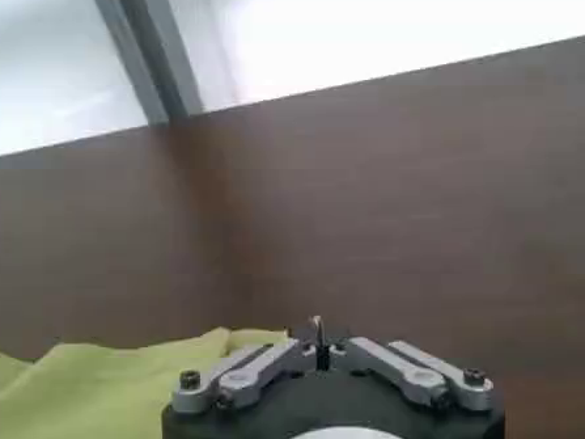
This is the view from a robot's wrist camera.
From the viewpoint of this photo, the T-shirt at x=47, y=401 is 21.7 centimetres away.
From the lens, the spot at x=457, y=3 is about 60.1 centimetres away.
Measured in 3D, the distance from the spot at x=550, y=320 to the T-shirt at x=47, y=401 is 25.0 centimetres.
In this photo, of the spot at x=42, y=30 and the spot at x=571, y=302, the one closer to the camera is the spot at x=571, y=302.
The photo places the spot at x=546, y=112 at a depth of 34.0 centimetres.
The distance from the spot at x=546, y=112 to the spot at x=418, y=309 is 23.1 centimetres.
